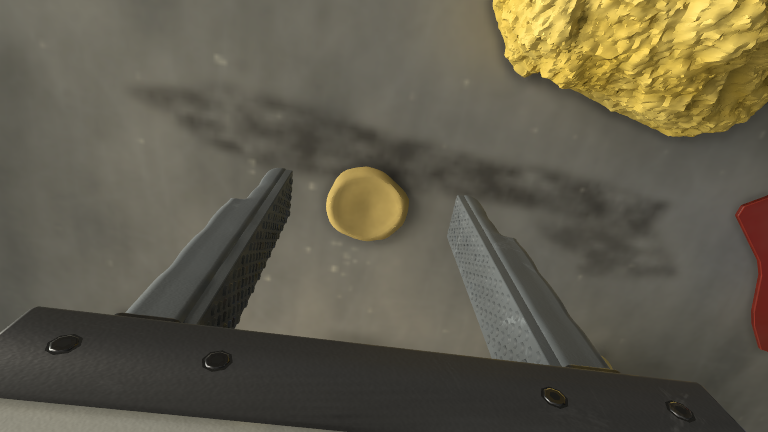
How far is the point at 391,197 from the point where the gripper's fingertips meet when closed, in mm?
46

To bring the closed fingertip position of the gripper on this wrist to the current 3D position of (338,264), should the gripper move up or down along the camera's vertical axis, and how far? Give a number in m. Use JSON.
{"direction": "down", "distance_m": 0.038}

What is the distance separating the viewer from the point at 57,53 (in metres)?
0.223

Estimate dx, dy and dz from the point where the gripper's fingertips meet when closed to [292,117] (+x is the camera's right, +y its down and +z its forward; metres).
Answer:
(-0.047, -0.051, 0.030)

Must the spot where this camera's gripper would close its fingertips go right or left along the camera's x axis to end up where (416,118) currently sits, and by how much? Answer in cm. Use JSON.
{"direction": "right", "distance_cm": 2.4}

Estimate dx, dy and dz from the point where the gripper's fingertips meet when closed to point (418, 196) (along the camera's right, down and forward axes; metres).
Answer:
(0.027, -0.006, 0.050)

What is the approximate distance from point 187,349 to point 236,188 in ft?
0.646

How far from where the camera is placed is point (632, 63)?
0.627 feet

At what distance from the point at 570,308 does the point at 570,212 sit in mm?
74

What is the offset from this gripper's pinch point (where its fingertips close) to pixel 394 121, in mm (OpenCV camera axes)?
(12, -49, 32)

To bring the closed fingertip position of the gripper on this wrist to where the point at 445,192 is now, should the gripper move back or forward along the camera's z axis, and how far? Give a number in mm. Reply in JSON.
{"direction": "forward", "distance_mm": 49}

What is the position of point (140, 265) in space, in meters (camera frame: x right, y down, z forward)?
(-0.160, 0.033, 0.273)

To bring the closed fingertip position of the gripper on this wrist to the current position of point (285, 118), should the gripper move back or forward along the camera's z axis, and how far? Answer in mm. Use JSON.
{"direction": "forward", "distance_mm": 30}

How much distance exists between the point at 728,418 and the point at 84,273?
32.8 cm

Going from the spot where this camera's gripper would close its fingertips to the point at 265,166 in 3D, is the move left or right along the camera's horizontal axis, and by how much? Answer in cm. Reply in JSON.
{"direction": "left", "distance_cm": 6.6}

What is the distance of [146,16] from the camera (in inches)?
8.55

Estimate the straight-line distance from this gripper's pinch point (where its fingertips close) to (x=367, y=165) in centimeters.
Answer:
4.9

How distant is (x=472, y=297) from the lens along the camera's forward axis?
0.160 meters

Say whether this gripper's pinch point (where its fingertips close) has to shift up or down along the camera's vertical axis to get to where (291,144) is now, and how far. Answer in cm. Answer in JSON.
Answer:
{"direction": "up", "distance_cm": 3.6}

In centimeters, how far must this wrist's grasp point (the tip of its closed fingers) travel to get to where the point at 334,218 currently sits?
5.4
